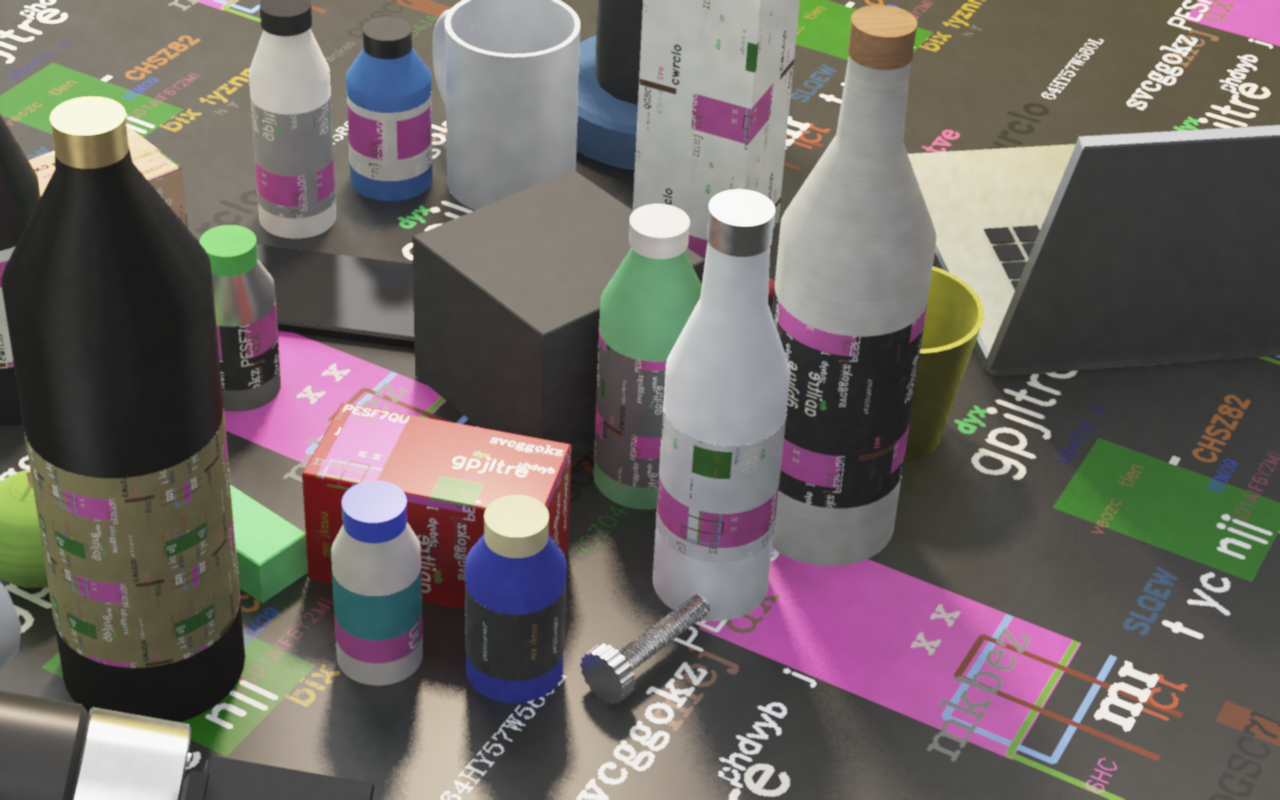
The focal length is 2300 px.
0.8 m: is the box at pixel (521, 308) farther than that from the camera?

Yes

Which is further off, the bottle at pixel (292, 124) or the spot at (461, 440)?

The bottle at pixel (292, 124)

The spot at (1243, 93) closer than the spot at (819, 540)?

No

How far is the box at pixel (521, 308) located from the bottle at pixel (292, 124)?

About 0.25 m

What depth does the camera see the spot at (1036, 216) at?

About 1.45 m

Please report the distance between the lens and the spot at (225, 286).

About 1.24 m

